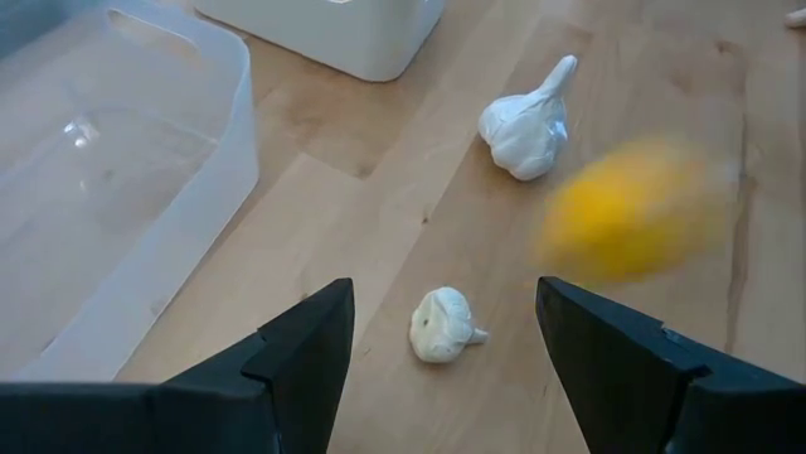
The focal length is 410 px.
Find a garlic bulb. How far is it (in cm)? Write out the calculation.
Location: (443, 332)
Opposite edges: (424, 297), (458, 354)
Span in the image = √((458 − 424)² + (354 − 297)²) = 66 px
Actual span ≈ 3.2 cm
Distance from the camera = focal length × actual span / span in the image = 410 × 3.2 / 66 = 19.9 cm
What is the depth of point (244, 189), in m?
0.23
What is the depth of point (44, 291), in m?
0.20
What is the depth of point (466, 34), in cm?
34.2
